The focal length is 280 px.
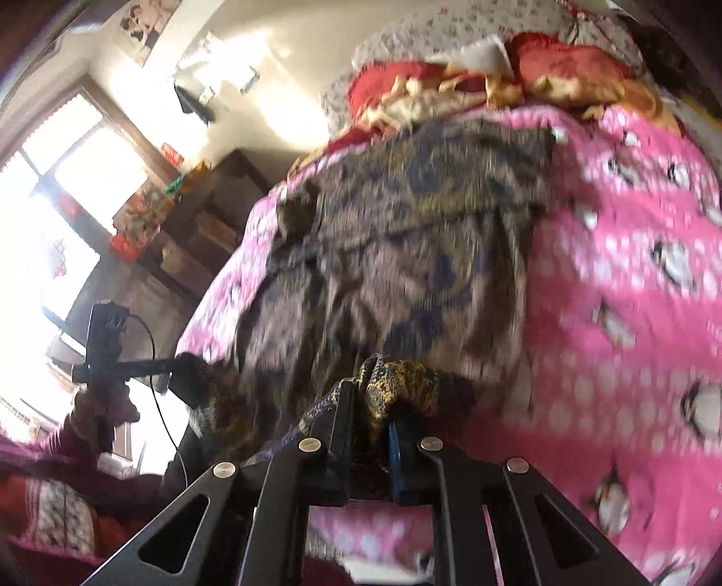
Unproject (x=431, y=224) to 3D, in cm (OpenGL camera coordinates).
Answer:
(7.9, 11.0, -30.1)

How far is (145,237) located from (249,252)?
178.5cm

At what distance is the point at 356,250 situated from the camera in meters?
0.364

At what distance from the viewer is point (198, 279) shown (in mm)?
2008

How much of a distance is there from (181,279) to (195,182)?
2.759 feet

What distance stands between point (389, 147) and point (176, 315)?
258.0 centimetres

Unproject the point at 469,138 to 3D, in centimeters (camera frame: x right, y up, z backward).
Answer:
(13.1, 22.4, -27.0)

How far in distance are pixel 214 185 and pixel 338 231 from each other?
1.695 meters

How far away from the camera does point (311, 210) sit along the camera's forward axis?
1.583 ft

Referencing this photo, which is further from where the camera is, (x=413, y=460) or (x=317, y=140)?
(x=317, y=140)

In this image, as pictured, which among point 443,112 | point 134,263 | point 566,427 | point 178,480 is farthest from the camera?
point 134,263

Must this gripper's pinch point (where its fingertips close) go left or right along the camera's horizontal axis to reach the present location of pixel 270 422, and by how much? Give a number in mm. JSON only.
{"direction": "left", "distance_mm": 100}

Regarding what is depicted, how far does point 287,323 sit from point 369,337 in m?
0.145

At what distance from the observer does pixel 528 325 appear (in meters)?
0.194

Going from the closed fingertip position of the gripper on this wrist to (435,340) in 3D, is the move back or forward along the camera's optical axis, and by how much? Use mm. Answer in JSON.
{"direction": "forward", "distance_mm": 95}

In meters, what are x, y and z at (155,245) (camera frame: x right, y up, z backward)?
(-1.464, 0.520, -1.502)

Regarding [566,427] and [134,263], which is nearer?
[566,427]

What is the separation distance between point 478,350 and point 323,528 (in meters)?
0.185

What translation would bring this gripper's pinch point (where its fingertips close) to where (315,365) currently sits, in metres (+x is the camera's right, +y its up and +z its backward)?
(-0.051, -0.011, -0.155)

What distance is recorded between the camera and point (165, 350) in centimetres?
214.2

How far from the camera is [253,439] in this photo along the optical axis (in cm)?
26.9

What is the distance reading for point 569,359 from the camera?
0.549 ft

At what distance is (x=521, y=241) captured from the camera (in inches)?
8.69

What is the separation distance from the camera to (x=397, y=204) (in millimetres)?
337

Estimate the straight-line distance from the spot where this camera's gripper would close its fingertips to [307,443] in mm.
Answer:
54

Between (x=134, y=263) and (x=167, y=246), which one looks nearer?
(x=167, y=246)

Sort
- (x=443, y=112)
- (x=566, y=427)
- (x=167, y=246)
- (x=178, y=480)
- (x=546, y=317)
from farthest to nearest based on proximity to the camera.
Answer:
(x=167, y=246)
(x=443, y=112)
(x=178, y=480)
(x=546, y=317)
(x=566, y=427)
